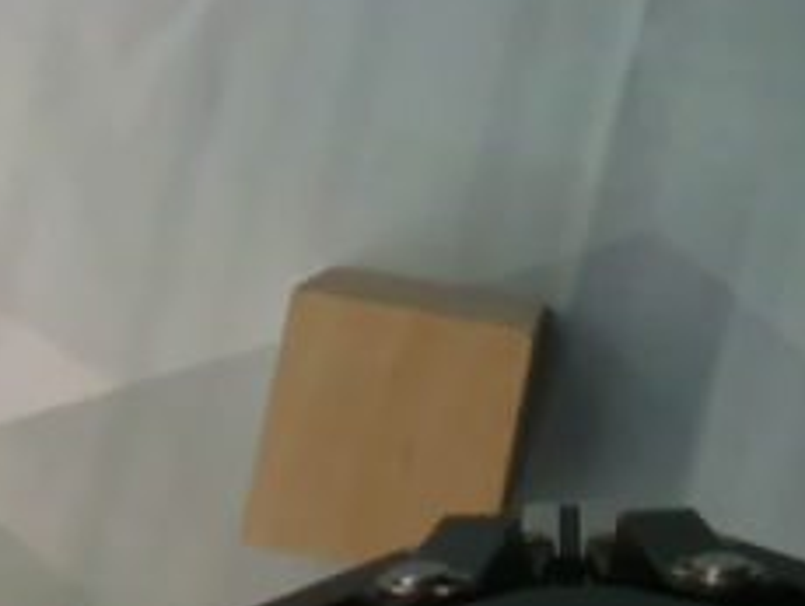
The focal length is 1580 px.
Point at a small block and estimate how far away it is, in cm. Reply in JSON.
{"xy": [404, 359], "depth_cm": 36.9}
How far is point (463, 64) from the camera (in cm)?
42.8
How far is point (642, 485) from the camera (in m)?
0.43
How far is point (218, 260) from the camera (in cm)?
42.6
